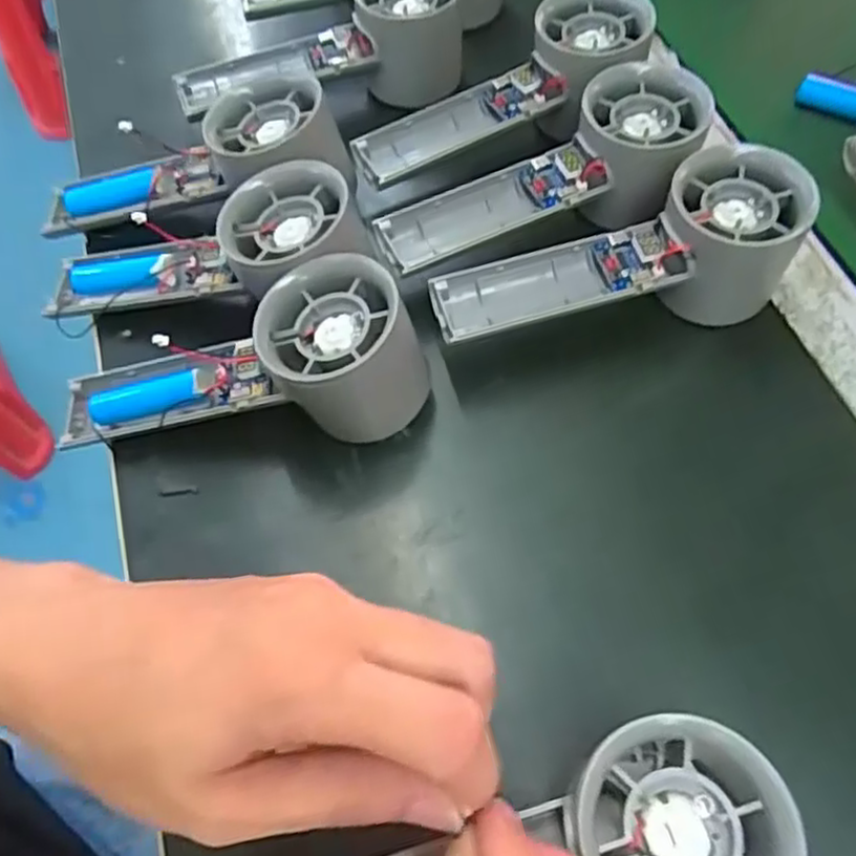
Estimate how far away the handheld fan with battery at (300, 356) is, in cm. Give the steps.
Endpoints: (71, 383), (429, 381)
Physical span ≈ 15.1 cm
Span in the image = sqrt((429 - 71)^2 + (383 - 381)^2) = 358 px
Focal length ≈ 740 px
Depth = focal length * physical span / span in the image = 740 * 15.1 / 358 = 31.2 cm
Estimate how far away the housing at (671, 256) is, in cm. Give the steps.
Endpoints: (444, 341), (806, 169)
Physical span ≈ 17.7 cm
Span in the image = sqrt((806 - 444)^2 + (341 - 169)^2) = 401 px
Depth = focal length * physical span / span in the image = 740 * 17.7 / 401 = 32.7 cm
